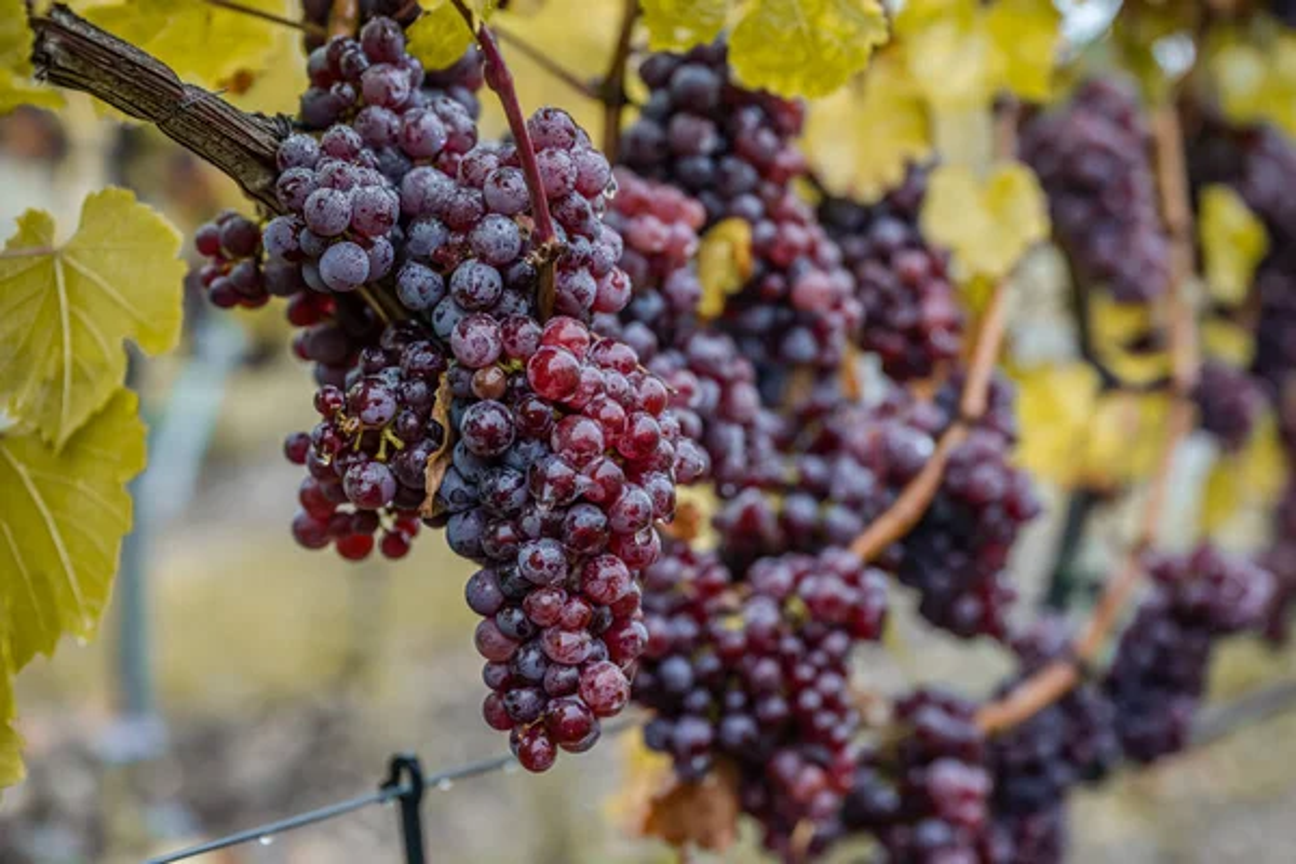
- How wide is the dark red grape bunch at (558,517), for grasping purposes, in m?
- 0.072 meters.
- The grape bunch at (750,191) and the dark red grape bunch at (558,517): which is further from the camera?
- The grape bunch.
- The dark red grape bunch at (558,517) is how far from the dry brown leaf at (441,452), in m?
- 0.046 meters.
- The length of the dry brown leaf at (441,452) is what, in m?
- 0.046 meters.
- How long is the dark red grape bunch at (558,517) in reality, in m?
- 0.141 meters.
